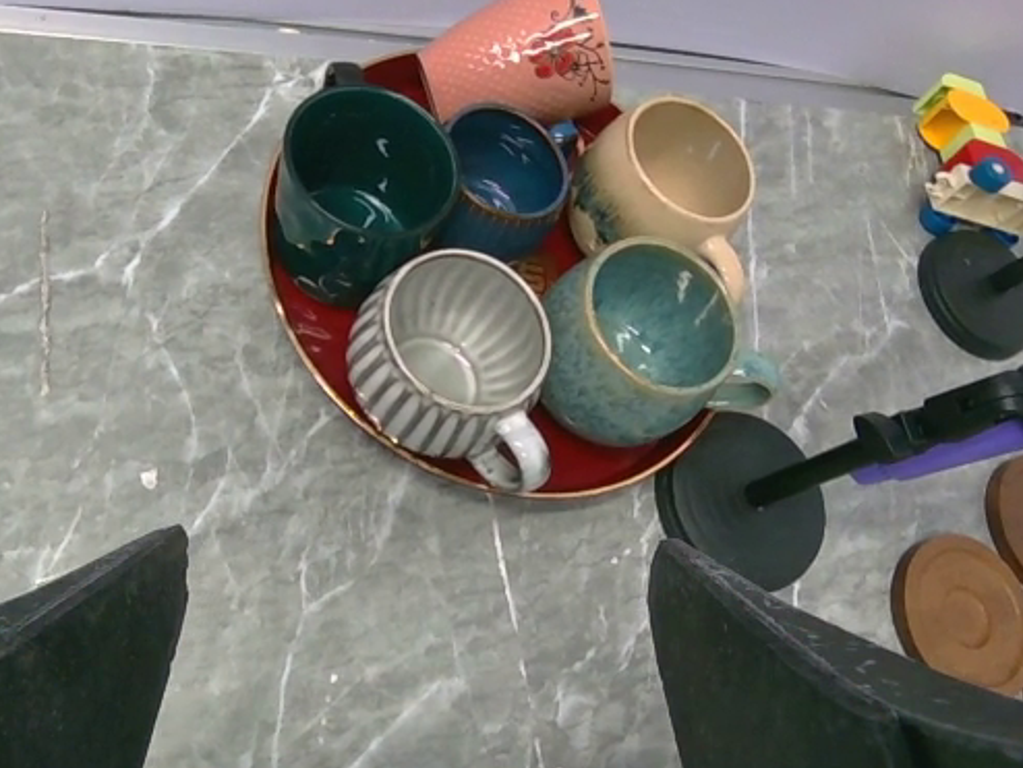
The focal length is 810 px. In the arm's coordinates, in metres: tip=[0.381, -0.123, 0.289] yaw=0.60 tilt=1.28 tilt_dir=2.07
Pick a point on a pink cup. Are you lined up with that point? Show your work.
Pink cup: at (514, 42)
Spot straight below the gripper: (262, 694)
Offset right in the image ≈ 0.095 m
Offset up in the image ≈ 0.352 m
Image right, in the arm's axes = (cos(yaw), sin(yaw)) = (cos(0.60), sin(0.60)) = (0.825, 0.565)
Image up, in the arm's axes = (-sin(yaw), cos(yaw)) = (-0.565, 0.825)
Move = offset right × image right + offset up × image up = 0.095 × (0.825, 0.565) + 0.352 × (-0.565, 0.825) = (-0.121, 0.344) m
New position = tip + move = (0.381, -0.123) + (-0.121, 0.344) = (0.260, 0.221) m
Distance to move = √((-0.121)² + 0.344²) = 0.365 m
Lined up (within 0.02 m)? 0.365 ≥ 0.02, so no
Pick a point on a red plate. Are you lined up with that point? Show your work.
Red plate: at (332, 350)
Spot straight below the gripper: (262, 694)
Offset right in the image ≈ 0.017 m
Offset up in the image ≈ 0.180 m
Image right, in the arm's axes = (cos(yaw), sin(yaw)) = (cos(0.60), sin(0.60)) = (0.825, 0.565)
Image up, in the arm's axes = (-sin(yaw), cos(yaw)) = (-0.565, 0.825)
Move = offset right × image right + offset up × image up = 0.017 × (0.825, 0.565) + 0.180 × (-0.565, 0.825) = (-0.088, 0.158) m
New position = tip + move = (0.381, -0.123) + (-0.088, 0.158) = (0.293, 0.035) m
Distance to move = √((-0.088)² + 0.158²) = 0.181 m
Lined up (within 0.02 m)? 0.181 ≥ 0.02, so no
